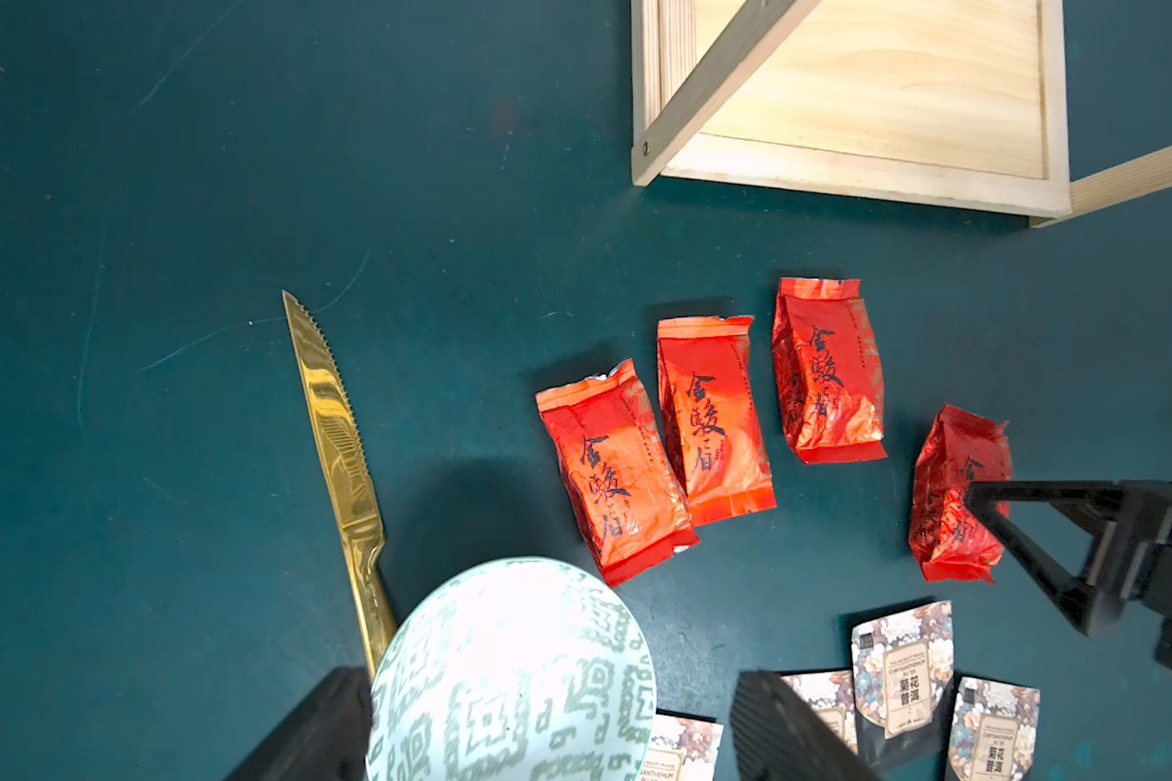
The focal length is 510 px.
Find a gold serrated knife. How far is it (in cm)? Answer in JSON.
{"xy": [332, 419], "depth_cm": 24.0}
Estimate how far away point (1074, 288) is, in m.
0.36
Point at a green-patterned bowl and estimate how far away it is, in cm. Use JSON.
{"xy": [514, 678], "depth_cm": 24.9}
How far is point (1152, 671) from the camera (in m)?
0.37
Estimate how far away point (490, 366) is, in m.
0.26
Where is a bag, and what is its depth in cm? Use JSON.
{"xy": [827, 359], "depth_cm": 28.2}
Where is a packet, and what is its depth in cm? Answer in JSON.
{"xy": [706, 400], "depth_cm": 26.7}
